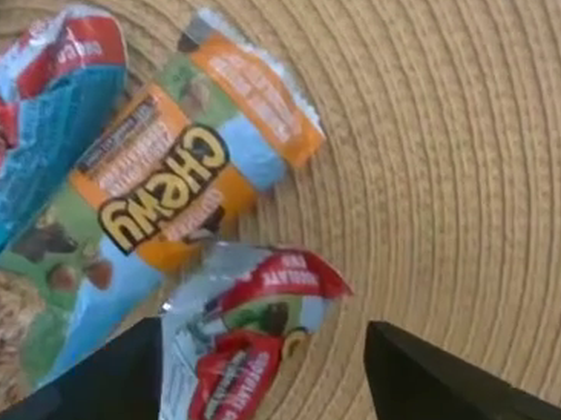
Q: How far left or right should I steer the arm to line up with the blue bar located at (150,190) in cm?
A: Left 2.6 cm.
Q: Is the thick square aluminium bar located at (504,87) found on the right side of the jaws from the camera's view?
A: No thick square aluminium bar in this image.
